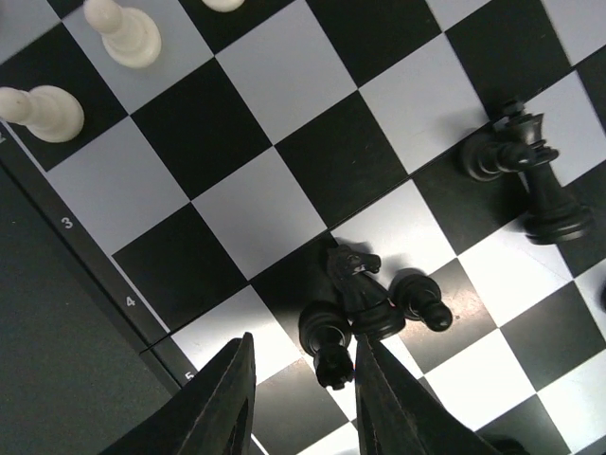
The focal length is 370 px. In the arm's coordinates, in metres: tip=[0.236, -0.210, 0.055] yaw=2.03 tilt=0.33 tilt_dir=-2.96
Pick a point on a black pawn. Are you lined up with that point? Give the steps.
Black pawn: pixel (418, 294)
Where the gripper would land: (300, 320)
Error right in the picture ≈ 0.037 m
Error up in the picture ≈ 0.010 m
Picture right, in the arm's axes = (cos(yaw), sin(yaw)) = (cos(2.03), sin(2.03)) = (-0.443, 0.896)
Picture up, in the arm's axes = (-sin(yaw), cos(yaw)) = (-0.896, -0.443)
Move = error right * picture right + error up * picture up = 0.037 * (-0.443, 0.896) + 0.010 * (-0.896, -0.443) = (-0.025, 0.029) m
New position = tip + move = (0.236, -0.210) + (-0.025, 0.029) = (0.211, -0.181) m
Length of the move = sqrt((-0.025)^2 + 0.029^2) = 0.038 m
Lined up (within 0.02 m)? 0.038 >= 0.02, so no
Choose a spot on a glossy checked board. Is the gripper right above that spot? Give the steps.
Glossy checked board: pixel (291, 128)
Where the gripper would land: (300, 320)
Error right in the picture ≈ -0.002 m
Error up in the picture ≈ 0.061 m
Picture right, in the arm's axes = (cos(yaw), sin(yaw)) = (cos(2.03), sin(2.03)) = (-0.443, 0.896)
Picture up, in the arm's axes = (-sin(yaw), cos(yaw)) = (-0.896, -0.443)
Move = error right * picture right + error up * picture up = -0.002 * (-0.443, 0.896) + 0.061 * (-0.896, -0.443) = (-0.054, -0.029) m
New position = tip + move = (0.236, -0.210) + (-0.054, -0.029) = (0.182, -0.239) m
Length of the move = sqrt((-0.054)^2 + (-0.029)^2) = 0.061 m
Lined up (within 0.02 m)? 0.061 >= 0.02, so no
